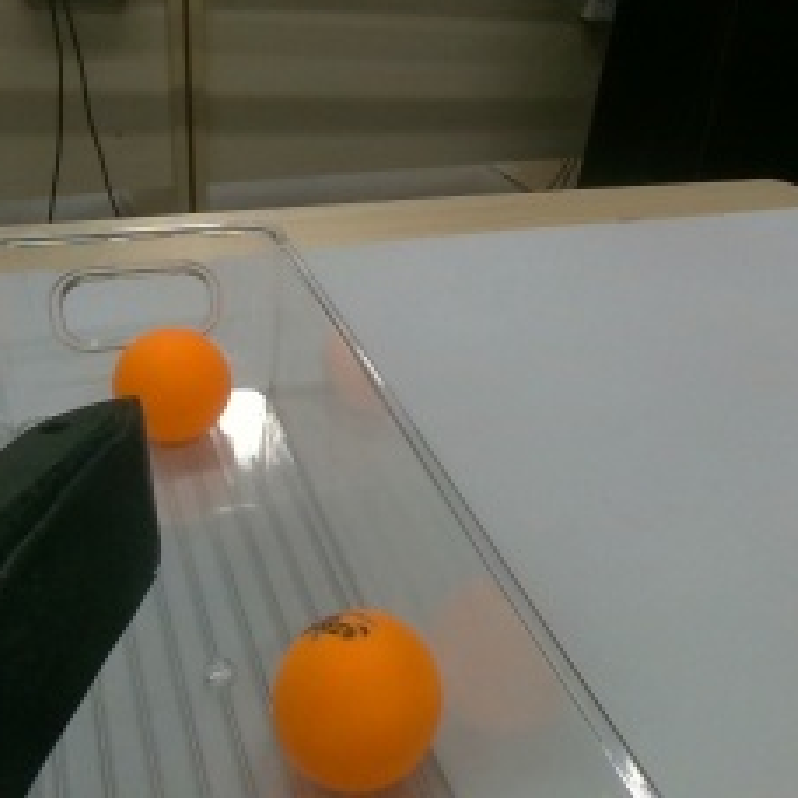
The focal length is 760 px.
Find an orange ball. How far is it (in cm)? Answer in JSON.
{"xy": [355, 715], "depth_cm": 16.3}
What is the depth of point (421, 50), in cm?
155.6
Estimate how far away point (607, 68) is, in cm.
145.0
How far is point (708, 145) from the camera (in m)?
1.413
